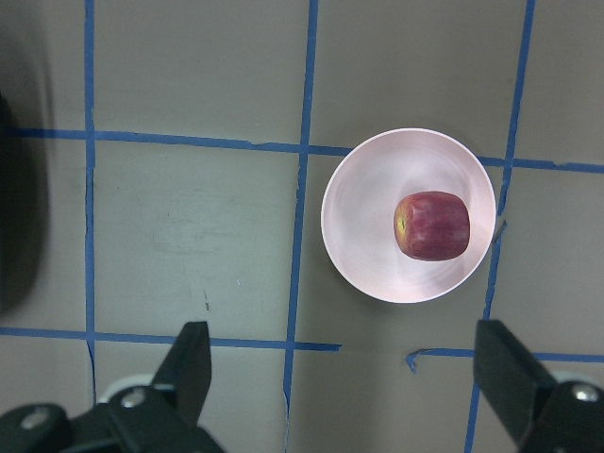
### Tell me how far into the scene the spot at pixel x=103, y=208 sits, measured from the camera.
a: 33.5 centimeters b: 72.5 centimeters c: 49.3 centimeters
c

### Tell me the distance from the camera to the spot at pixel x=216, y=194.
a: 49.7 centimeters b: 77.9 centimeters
a

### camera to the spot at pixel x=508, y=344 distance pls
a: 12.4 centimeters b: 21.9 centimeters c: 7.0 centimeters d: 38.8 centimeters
a

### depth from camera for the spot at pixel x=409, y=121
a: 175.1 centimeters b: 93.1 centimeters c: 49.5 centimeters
c

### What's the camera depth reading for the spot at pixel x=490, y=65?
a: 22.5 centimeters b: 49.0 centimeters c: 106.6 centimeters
b

